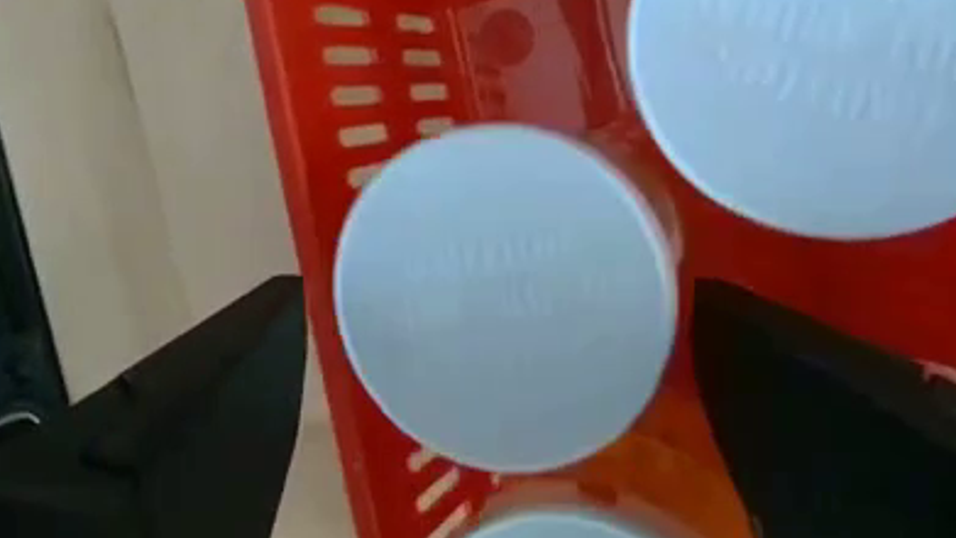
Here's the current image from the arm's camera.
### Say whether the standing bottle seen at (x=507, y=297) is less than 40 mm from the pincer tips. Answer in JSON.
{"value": true}

